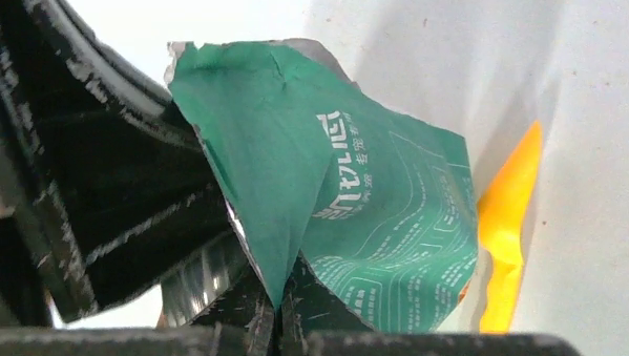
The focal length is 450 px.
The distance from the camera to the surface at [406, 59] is 48.6 cm.
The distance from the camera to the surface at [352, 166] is 12.6 cm.
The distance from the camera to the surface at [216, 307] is 8.8 cm.
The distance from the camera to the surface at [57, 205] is 9.9 cm.
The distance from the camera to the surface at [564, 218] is 41.6 cm.
